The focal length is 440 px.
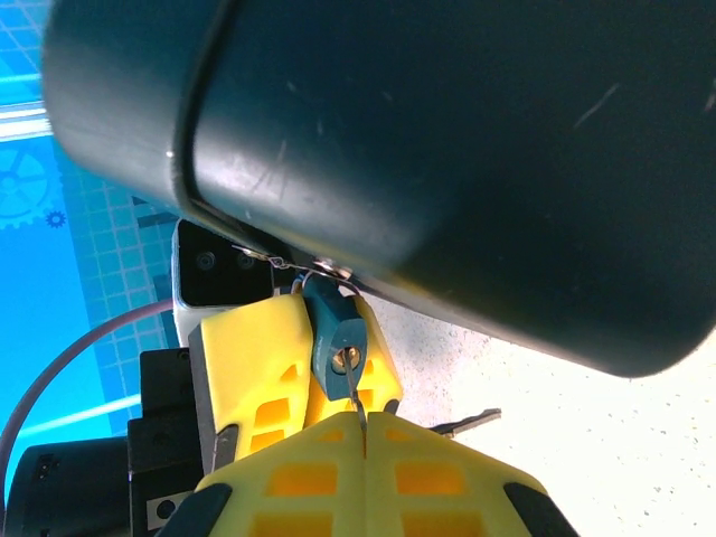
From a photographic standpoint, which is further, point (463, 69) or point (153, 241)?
point (153, 241)

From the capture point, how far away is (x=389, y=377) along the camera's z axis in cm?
13.1

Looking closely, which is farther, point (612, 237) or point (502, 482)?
point (502, 482)

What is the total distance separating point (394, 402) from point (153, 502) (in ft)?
0.305

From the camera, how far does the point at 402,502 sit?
0.195 ft

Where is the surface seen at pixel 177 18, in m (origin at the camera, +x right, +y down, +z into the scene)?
(-0.017, -0.024, 0.040)

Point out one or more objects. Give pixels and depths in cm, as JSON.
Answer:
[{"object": "dark box", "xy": [448, 145], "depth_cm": 4.1}]

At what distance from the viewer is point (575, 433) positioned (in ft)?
0.749

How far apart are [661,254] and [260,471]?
6.1cm

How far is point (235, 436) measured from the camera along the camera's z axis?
0.382 feet

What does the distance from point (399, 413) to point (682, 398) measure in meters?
0.415

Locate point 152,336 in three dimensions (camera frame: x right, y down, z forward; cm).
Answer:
(-34.9, 10.7, 73.5)

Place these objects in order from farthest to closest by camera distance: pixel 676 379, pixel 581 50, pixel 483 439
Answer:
pixel 483 439, pixel 676 379, pixel 581 50

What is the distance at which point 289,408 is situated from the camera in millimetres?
121

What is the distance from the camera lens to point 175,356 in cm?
17.4

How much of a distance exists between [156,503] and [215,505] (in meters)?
0.117

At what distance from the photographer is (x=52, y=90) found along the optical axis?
0.043 m

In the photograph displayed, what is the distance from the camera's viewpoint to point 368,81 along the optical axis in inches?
1.59
